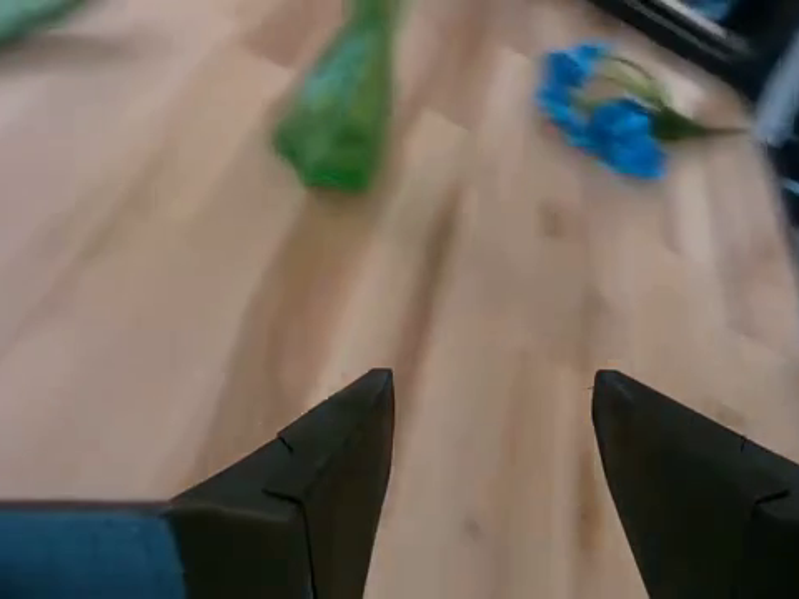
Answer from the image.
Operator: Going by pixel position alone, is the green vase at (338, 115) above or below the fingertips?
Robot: Above
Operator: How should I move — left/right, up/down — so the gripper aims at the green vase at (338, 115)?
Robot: Left: 0.068 m, up: 0.052 m
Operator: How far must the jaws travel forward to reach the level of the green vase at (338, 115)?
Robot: Approximately 0.193 m
